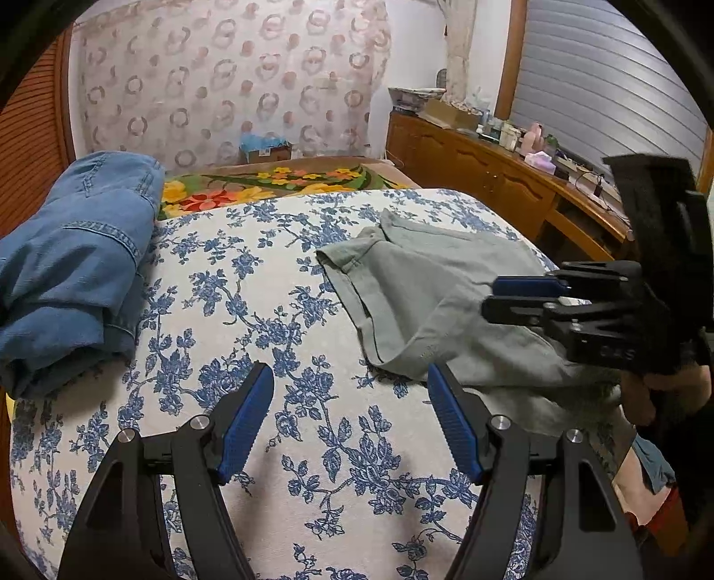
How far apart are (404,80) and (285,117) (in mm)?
1033

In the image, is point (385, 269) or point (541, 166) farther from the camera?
point (541, 166)

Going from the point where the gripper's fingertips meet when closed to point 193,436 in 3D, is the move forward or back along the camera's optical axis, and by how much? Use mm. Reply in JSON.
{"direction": "back", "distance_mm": 65}

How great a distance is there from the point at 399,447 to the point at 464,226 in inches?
12.43

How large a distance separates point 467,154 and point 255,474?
68.80 inches

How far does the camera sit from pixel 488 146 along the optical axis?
128.0cm

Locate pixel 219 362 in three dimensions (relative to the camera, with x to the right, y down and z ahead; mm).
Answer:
(-94, 44, 178)

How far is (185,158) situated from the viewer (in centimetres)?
150.4

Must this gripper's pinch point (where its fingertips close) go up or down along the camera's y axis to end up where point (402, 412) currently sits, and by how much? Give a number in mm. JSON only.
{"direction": "down", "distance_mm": 39}

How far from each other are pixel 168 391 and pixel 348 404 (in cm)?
12.7

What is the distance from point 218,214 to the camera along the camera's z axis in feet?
1.055

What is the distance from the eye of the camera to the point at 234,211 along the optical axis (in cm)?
33.0

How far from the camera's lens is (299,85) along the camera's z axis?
1.489 metres

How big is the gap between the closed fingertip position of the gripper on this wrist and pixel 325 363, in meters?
0.062

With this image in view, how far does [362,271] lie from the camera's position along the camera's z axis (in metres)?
0.256

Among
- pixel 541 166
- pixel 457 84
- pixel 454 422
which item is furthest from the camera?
pixel 457 84

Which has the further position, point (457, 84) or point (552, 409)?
point (457, 84)

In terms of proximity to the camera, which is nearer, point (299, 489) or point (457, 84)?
point (299, 489)

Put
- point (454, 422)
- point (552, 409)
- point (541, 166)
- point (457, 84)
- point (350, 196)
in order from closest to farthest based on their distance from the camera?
point (454, 422) → point (552, 409) → point (350, 196) → point (541, 166) → point (457, 84)

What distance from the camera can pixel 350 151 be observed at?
1.973 meters

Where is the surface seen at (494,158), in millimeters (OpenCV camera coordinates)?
(781, -774, 1216)

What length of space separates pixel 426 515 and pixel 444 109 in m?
2.012

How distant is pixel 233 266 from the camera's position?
25.3 cm

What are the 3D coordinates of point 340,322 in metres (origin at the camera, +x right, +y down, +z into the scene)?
(-0.008, 0.017, 0.218)

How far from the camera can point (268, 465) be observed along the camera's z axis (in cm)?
13.4

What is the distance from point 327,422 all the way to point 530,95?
6.986ft

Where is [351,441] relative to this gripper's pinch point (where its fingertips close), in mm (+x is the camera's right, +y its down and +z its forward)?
(1, 50, 21)
